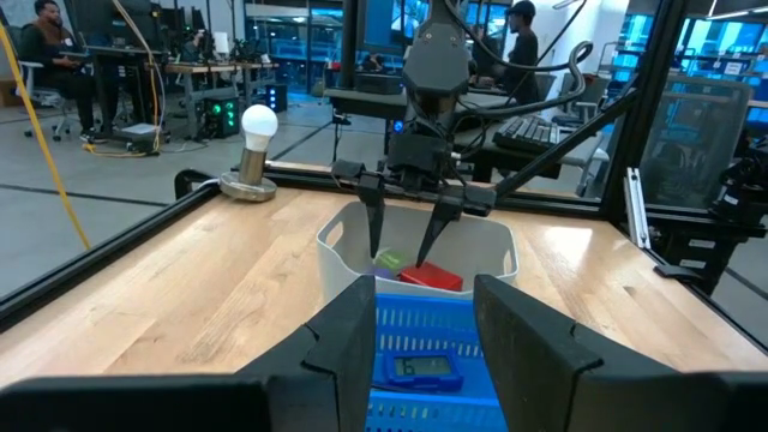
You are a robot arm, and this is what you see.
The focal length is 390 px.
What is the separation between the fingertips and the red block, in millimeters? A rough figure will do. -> 327 mm
